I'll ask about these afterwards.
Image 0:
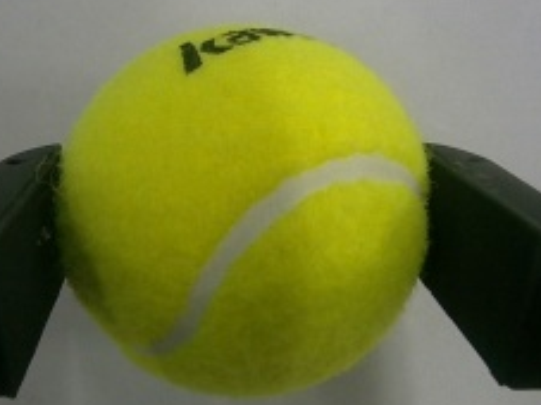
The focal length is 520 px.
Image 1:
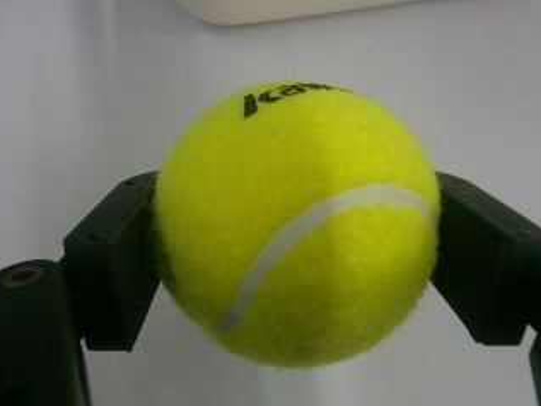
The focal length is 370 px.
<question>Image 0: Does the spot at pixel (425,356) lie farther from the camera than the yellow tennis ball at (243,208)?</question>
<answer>yes</answer>
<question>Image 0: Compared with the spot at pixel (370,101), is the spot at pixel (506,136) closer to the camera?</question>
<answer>no</answer>
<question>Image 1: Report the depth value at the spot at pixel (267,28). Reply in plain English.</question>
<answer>About 20.3 centimetres from the camera.</answer>
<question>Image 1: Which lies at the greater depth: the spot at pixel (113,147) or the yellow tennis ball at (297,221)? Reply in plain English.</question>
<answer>The spot at pixel (113,147), it's more distant.</answer>
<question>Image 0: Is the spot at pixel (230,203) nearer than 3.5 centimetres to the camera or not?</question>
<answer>no</answer>
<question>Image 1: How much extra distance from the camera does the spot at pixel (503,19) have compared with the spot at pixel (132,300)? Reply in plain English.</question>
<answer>Approximately 13.8 centimetres.</answer>
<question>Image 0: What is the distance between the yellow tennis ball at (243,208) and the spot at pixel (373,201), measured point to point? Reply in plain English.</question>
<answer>About 1.7 centimetres apart.</answer>
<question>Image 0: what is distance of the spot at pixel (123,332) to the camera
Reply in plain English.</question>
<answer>About 6.9 centimetres.</answer>
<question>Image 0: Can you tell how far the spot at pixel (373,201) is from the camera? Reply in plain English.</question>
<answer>Close to 6.7 centimetres.</answer>
